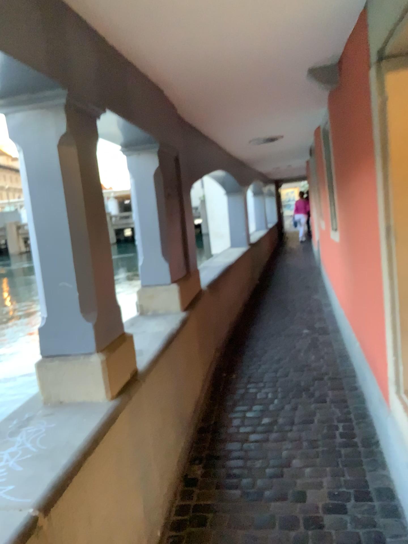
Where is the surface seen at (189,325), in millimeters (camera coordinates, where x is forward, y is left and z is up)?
(3121, 95, -403)

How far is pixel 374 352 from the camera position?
219 centimetres

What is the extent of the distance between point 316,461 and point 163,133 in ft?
7.06

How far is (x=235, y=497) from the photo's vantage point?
217 cm

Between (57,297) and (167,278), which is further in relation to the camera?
(167,278)

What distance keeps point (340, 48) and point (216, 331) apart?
2600 millimetres

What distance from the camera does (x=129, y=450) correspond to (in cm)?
174

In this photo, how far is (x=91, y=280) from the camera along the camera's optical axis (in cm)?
174

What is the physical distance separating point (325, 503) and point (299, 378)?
4.79 ft

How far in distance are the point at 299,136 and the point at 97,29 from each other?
10.8 ft

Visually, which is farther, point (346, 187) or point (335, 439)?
point (346, 187)

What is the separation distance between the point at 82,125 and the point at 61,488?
1.23 meters

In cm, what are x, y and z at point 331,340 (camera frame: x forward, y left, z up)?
(426, -120, -69)

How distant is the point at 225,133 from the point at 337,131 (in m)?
1.87

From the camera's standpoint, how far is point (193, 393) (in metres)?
3.02

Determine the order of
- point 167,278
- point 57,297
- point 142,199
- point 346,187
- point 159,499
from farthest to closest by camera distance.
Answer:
point 167,278 > point 142,199 > point 346,187 > point 159,499 > point 57,297

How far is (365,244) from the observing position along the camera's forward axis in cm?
233

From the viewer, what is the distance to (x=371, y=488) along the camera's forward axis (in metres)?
2.09

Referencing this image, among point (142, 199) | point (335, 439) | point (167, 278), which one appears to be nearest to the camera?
point (335, 439)

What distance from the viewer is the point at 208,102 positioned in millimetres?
3201

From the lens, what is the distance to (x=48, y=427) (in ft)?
5.05

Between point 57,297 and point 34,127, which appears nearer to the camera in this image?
point 34,127

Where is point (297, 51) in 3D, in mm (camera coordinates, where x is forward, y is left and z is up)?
(2352, -485, 1105)
